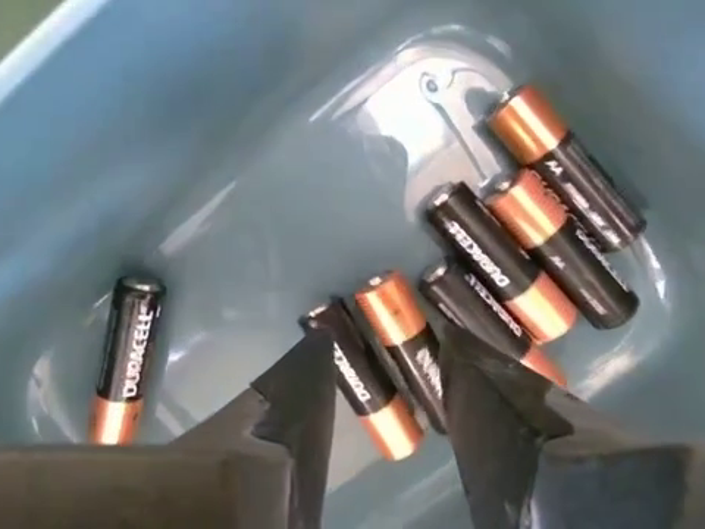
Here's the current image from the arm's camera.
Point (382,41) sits 118mm from the camera.
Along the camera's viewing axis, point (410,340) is 124mm out.
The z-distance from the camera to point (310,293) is 133mm.
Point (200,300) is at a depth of 133mm.
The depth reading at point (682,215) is 120mm.
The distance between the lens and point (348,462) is 144mm.
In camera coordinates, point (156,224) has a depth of 122mm.
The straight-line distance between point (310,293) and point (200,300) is 31mm.
